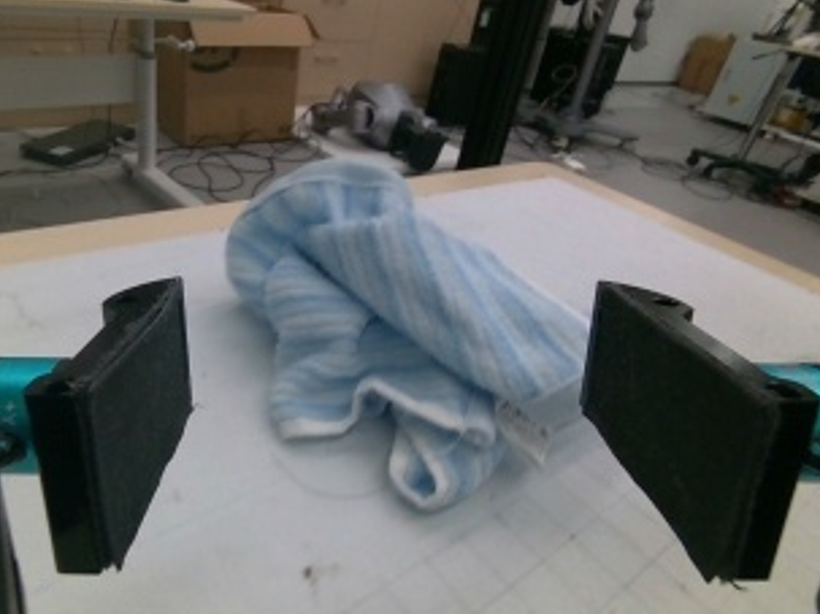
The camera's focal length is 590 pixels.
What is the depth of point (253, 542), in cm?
20.9
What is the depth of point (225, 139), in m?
2.422
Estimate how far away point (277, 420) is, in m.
0.258
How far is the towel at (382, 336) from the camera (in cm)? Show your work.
True size ≈ 17.0 cm
Edges: (236, 220), (520, 446)
Size in the image = √((520 - 236)² + (446 - 220)²) = 363 px
Distance = focal length · true size / size in the image = 590 · 17.0 / 363 = 27.6 cm
